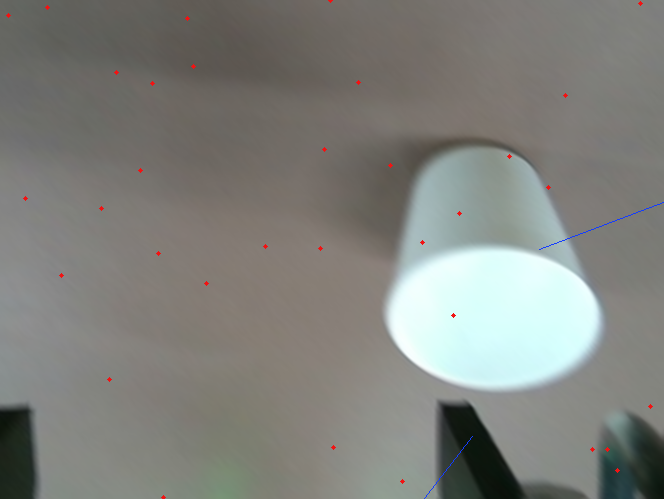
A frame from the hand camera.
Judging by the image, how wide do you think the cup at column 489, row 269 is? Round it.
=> 7 centimetres
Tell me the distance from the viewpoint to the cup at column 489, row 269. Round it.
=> 24 centimetres
